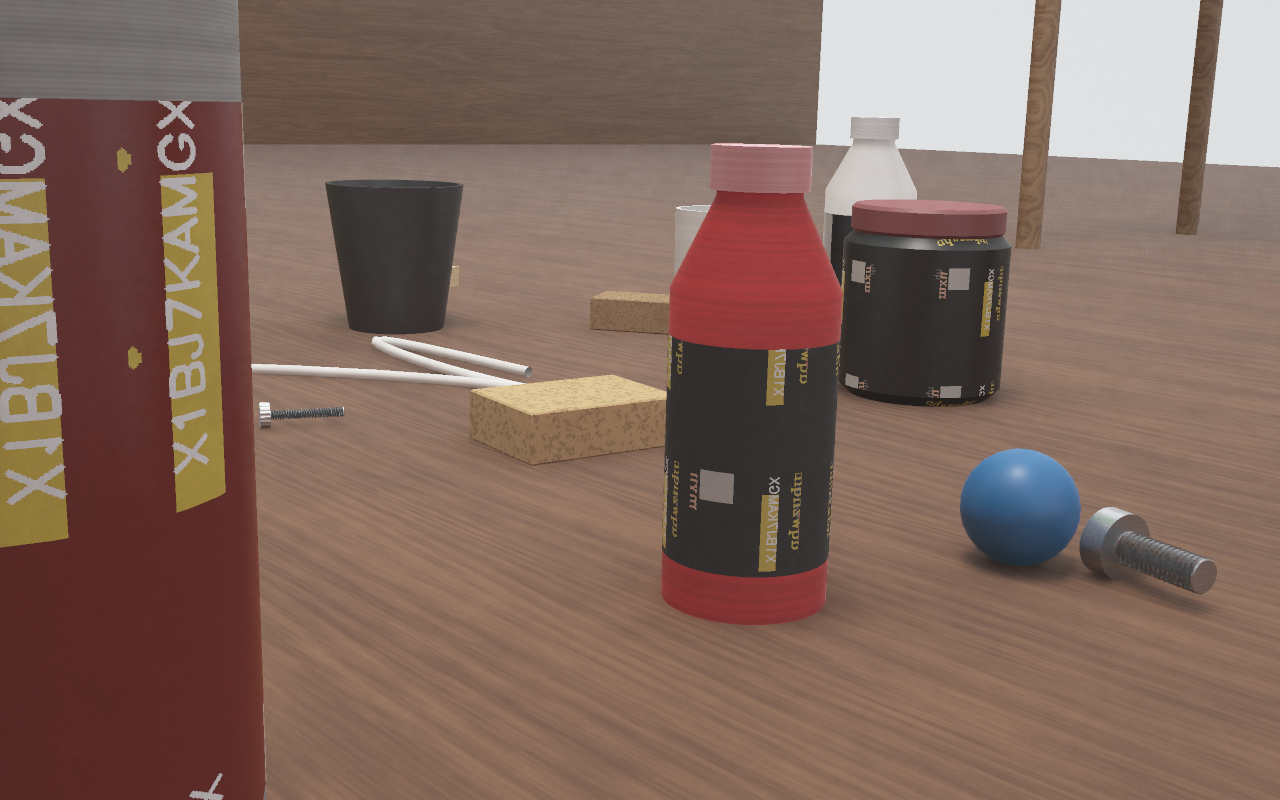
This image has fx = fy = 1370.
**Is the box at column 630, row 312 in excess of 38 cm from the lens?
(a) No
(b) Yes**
(b)

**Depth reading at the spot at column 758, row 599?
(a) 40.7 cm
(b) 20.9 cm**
(a)

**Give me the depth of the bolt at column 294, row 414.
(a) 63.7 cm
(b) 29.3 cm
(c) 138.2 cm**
(a)

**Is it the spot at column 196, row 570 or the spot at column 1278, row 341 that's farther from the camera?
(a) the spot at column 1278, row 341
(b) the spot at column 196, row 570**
(a)

